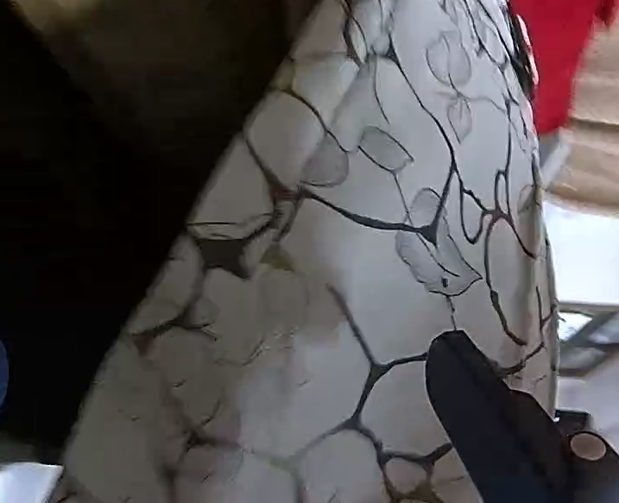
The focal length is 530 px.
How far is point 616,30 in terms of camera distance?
3.668 feet

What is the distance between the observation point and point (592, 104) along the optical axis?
1284 mm

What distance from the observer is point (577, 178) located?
5.216 ft

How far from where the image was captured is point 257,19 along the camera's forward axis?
19.4cm

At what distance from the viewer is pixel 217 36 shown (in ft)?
0.632

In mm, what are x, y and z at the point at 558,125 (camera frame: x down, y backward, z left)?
(-310, -1278, -681)

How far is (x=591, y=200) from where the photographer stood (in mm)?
1702

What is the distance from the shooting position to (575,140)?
1396 mm

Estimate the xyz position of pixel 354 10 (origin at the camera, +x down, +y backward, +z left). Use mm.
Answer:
(-69, -143, -15)

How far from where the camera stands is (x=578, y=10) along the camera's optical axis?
915mm

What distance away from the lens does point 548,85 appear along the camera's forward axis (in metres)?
1.131
